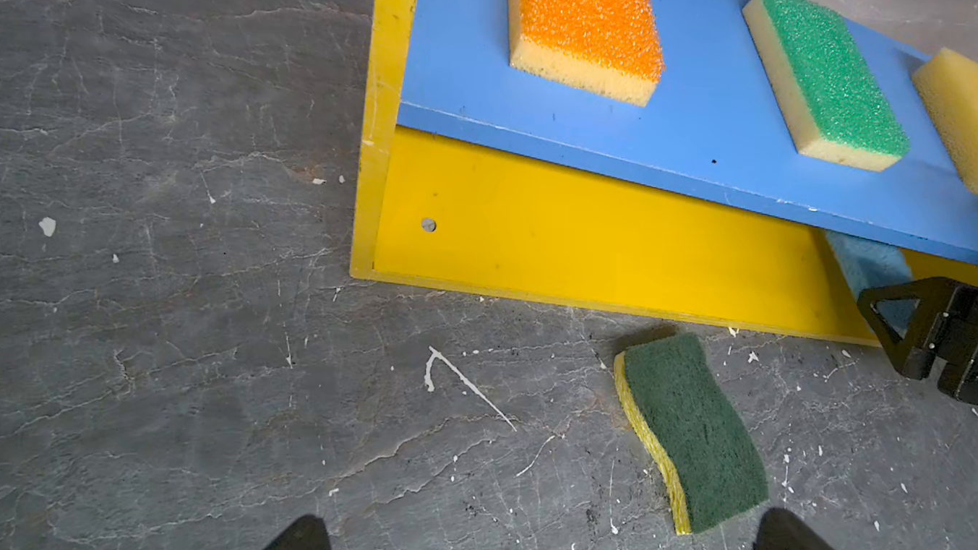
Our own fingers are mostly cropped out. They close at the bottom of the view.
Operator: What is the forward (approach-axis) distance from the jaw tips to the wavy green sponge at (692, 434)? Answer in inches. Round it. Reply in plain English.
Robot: I'd say 7 in.
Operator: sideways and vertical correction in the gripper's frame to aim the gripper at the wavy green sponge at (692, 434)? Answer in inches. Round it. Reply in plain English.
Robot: Move 4 in right and 5 in down.
